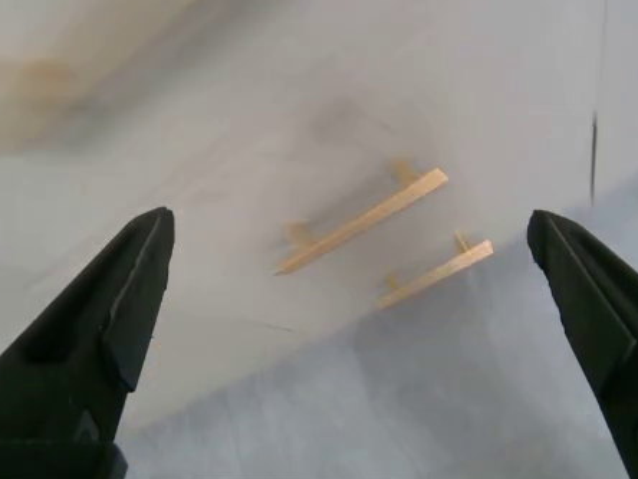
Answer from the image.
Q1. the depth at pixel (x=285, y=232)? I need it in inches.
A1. From where the picture was taken, pixel (x=285, y=232) is about 17 in away.

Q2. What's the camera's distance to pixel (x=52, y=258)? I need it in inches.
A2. The depth of pixel (x=52, y=258) is 13 in.

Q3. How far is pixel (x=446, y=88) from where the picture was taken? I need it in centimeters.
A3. Pixel (x=446, y=88) is at a depth of 34 cm.

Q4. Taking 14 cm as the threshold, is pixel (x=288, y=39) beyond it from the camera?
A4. Yes.

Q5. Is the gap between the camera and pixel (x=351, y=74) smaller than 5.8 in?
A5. No.

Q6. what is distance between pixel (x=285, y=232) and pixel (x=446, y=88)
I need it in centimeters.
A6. Taking depth into account, pixel (x=285, y=232) and pixel (x=446, y=88) are 18 cm apart.

